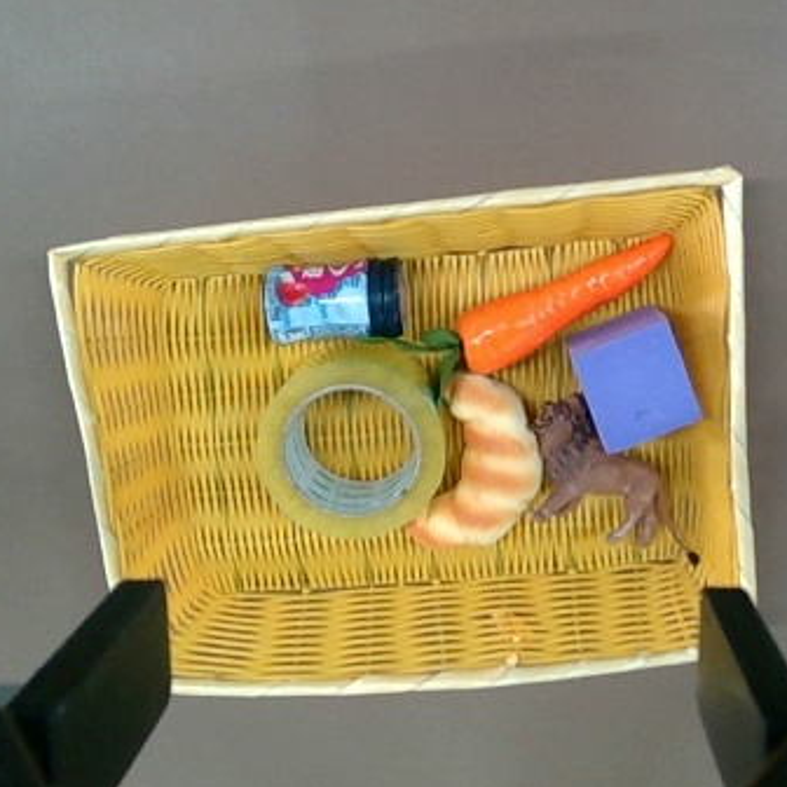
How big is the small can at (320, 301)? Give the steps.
Real size ≈ 8.2 cm
Opposite edges: (265, 305), (405, 297)
Size in pixels = √((405 − 265)² + (305 − 297)²) = 140 px
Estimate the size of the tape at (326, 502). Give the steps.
Real size ≈ 11.5 cm
Opposite edges: (350, 350), (350, 537)
Size in pixels = 537 − 350 = 187 px
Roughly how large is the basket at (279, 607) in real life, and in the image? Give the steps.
Real size ≈ 37.9 cm
Opposite edges: (91, 482), (744, 412)
Size in pixels = √((744 − 91)² + (482 − 412)²) = 657 px
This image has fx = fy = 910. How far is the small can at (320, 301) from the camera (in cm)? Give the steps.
Distance = focal length × real size ÷ size in pixels = 910 × 8.2 ÷ 140 = 53.3 cm
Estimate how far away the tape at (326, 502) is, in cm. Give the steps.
Distance = focal length × real size ÷ size in pixels = 910 × 11.5 ÷ 187 = 56.0 cm
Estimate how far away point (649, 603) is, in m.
0.569
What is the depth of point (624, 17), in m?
0.546
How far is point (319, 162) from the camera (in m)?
0.563
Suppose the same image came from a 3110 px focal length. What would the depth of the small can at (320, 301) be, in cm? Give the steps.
Distance = focal length × real size ÷ size in pixels = 3110 × 8.2 ÷ 140 = 182.2 cm
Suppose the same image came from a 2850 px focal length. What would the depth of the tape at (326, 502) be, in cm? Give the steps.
Distance = focal length × real size ÷ size in pixels = 2850 × 11.5 ÷ 187 = 175.3 cm
